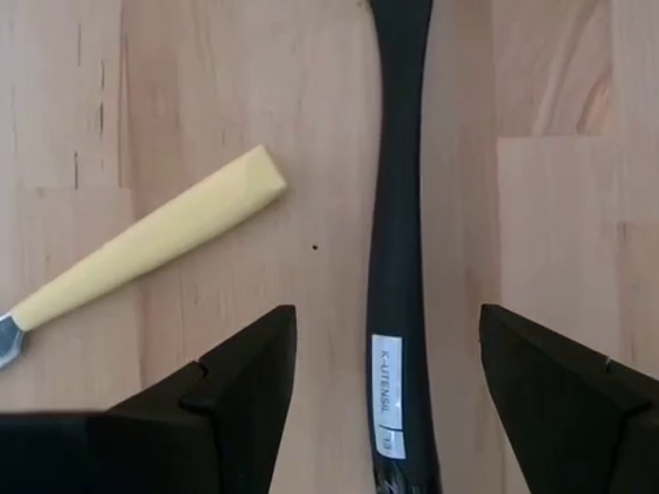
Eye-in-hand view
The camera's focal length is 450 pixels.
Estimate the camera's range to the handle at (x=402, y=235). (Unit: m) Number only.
0.149
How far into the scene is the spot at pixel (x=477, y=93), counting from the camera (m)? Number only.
0.167
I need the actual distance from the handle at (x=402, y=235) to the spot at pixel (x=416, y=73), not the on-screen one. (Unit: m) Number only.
0.059
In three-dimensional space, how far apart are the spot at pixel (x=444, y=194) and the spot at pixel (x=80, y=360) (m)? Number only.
0.152
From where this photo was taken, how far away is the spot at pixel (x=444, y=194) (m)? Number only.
0.168
